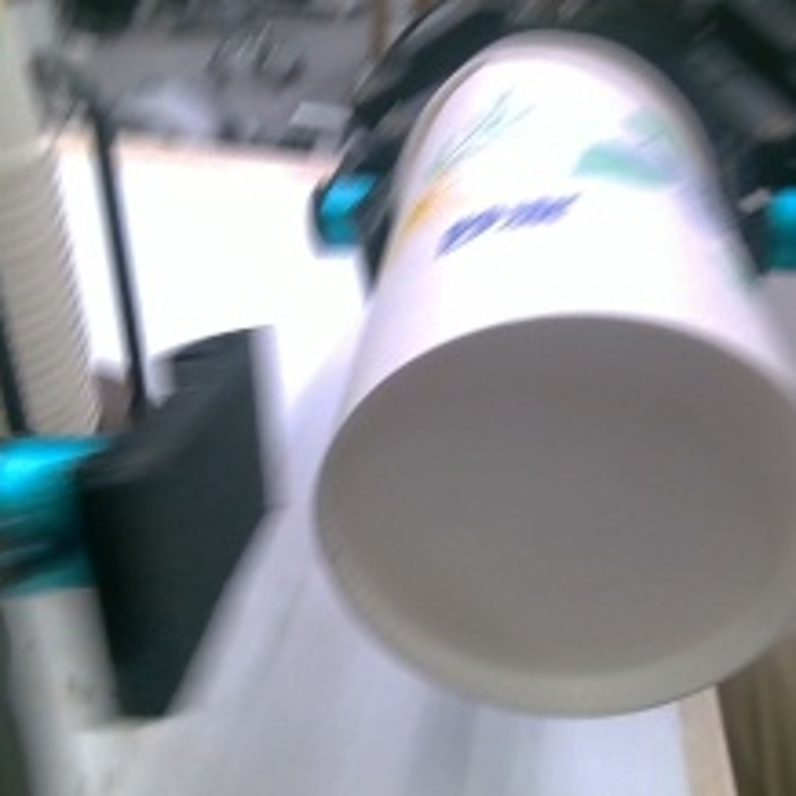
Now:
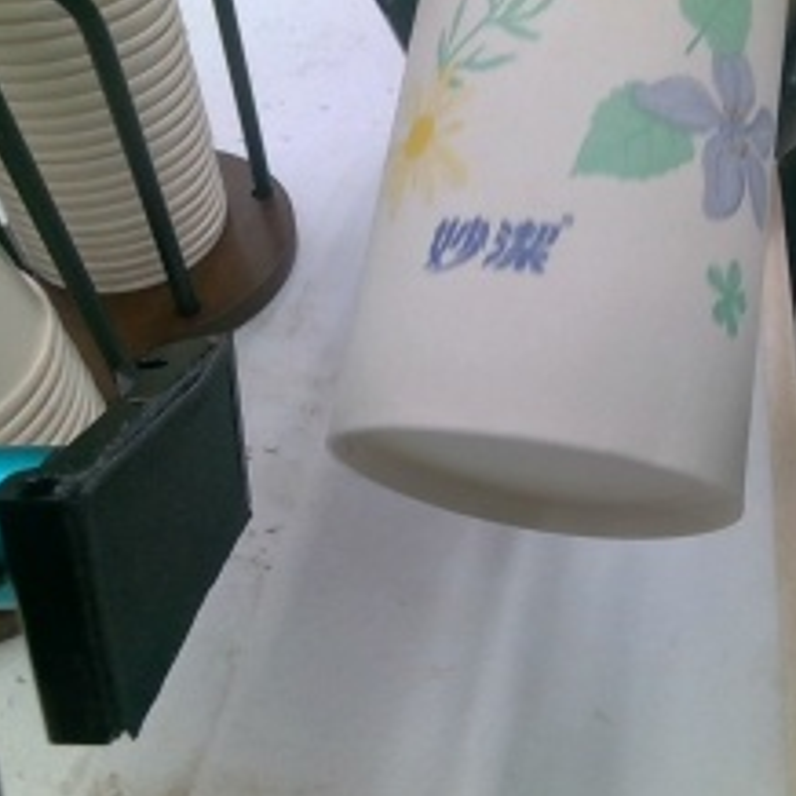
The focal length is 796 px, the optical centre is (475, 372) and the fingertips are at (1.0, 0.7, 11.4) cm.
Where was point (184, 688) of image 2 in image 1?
out of view
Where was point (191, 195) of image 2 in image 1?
[61, 410]
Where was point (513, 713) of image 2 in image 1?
out of view
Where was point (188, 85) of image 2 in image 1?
[70, 306]
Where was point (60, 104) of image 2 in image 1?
out of view
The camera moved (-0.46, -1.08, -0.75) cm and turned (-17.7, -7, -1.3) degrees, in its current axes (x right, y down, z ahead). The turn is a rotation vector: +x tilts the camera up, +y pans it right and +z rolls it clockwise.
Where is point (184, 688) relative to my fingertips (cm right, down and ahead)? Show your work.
Match in image 1: out of view, so can't triangulate
Depth by eye ≈ 20.0 cm
Right of the camera = (x - centre x) × depth / focal length = (184 - 475) × 20.0 / 796 = -7.3 cm
Down from the camera = (y - centre y) × depth / focal length = (688 - 372) × 20.0 / 796 = 7.9 cm
From the fingertips = (right, down, depth) - fingertips = (-7.3, 7.9, 20.0) - (1.0, 0.7, 11.4) = (-8.3, 7.2, 8.6) cm
Between the fingers? no
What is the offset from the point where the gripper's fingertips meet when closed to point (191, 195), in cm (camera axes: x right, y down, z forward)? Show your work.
Match in image 1: (61, 410)
Lens distortion: small
With the camera's turn undone = (61, 410) rotated by (17.7, 7, 1.3) degrees = (169, 155)
Disparity in y = 155 - 195 = -40 px
Pixels from centre = 155 - 372 = -217 px
Depth = (focal length × move down - pixels from centre × move ahead) / disparity = (796 × (-1.08) - (-217) × (-0.75)) / (-40) = (-859.68 - 162.75) / (-40) = -1022.43 / (-40) = 25.6 cm
Right of the camera = (x - centre x) × depth / focal length = (191 - 475) × 25.6 / 796 = -9.1 cm
Down from the camera = (y - centre y) × depth / focal length = (195 - 372) × 25.6 / 796 = -5.7 cm
From the fingertips = (right, down, depth) - fingertips = (-9.1, -5.7, 25.6) - (1.0, 0.7, 11.4) = (-10.1, -6.4, 14.2) cm
Between the fingers? no
